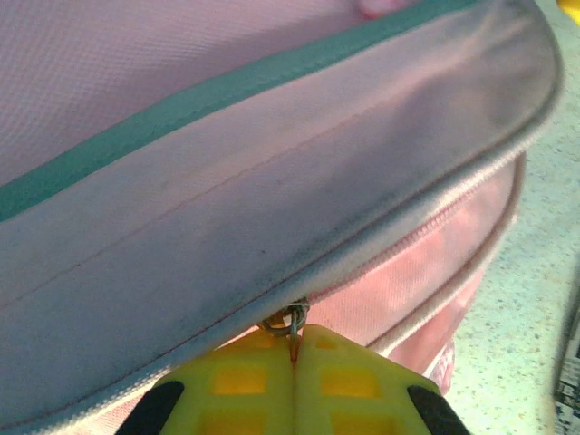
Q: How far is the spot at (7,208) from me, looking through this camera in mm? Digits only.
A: 87
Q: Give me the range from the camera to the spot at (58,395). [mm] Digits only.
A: 73
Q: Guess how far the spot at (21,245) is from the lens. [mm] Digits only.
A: 85
